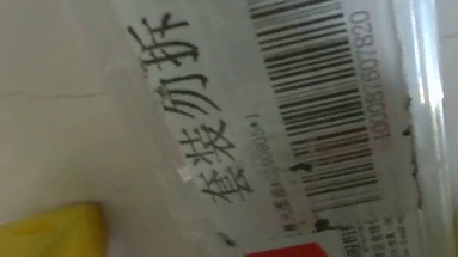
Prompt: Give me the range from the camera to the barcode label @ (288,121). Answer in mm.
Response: Maybe 77 millimetres.

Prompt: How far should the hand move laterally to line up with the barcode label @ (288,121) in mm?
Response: It comes to 1 millimetre right.

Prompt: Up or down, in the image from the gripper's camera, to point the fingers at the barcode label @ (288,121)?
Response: Up, as the camera sees it.

